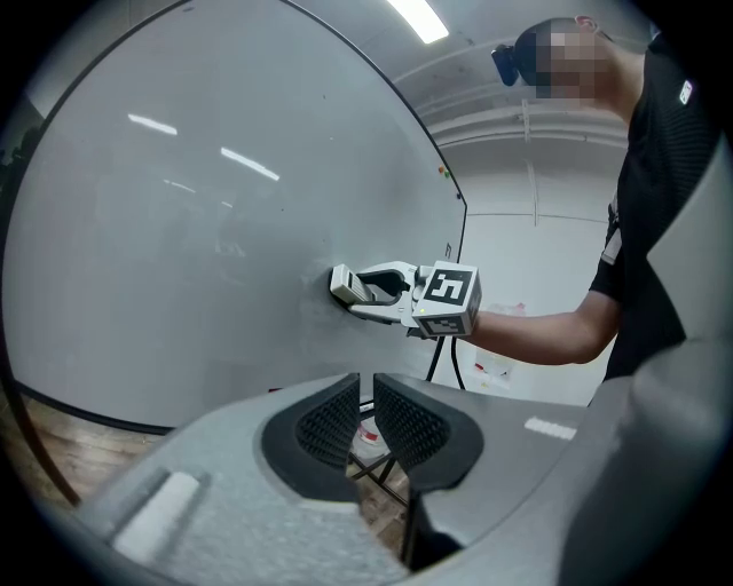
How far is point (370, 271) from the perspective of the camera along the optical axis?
1.020ft

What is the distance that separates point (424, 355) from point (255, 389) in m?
0.596

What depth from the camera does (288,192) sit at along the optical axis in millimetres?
229

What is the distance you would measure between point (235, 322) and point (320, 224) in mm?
201

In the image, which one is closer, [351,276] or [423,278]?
[423,278]

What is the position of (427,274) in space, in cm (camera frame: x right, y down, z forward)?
(8.6, -2.4, 23.5)

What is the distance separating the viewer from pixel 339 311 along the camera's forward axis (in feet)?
1.088

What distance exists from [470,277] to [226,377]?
1.204 feet

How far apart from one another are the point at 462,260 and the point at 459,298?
143.9 cm

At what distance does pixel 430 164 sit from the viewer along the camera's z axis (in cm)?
49.6

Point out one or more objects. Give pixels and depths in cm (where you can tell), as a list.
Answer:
- whiteboard (172, 228)
- eraser (343, 284): 26.6 cm

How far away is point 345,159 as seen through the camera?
0.284m

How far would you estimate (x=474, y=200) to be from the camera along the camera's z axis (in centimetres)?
141.8

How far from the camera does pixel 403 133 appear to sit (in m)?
0.384

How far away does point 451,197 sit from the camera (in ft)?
2.115

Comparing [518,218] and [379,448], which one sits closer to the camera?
[379,448]

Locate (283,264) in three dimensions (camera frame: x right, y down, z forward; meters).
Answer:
(-0.126, -0.040, 0.245)

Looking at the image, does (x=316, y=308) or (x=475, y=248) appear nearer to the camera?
(x=316, y=308)
